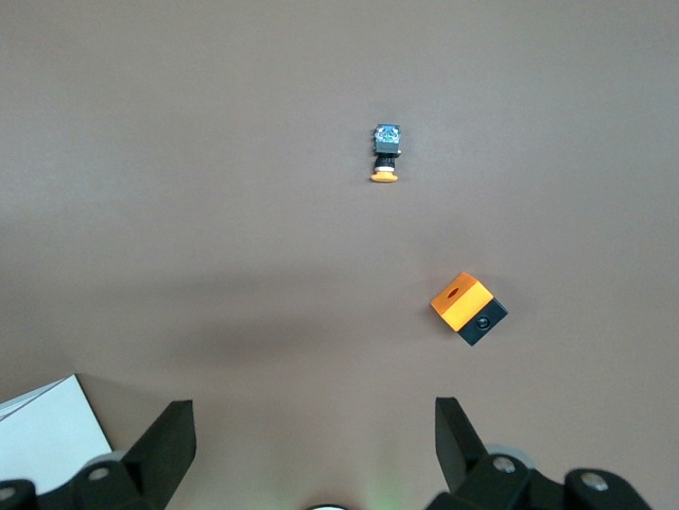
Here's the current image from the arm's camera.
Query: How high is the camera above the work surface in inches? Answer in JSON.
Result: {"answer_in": 24.9}
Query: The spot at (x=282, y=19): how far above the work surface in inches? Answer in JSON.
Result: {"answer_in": 0.0}
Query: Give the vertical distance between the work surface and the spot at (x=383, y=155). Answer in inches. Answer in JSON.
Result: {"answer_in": 0.7}
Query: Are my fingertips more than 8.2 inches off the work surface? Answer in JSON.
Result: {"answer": true}
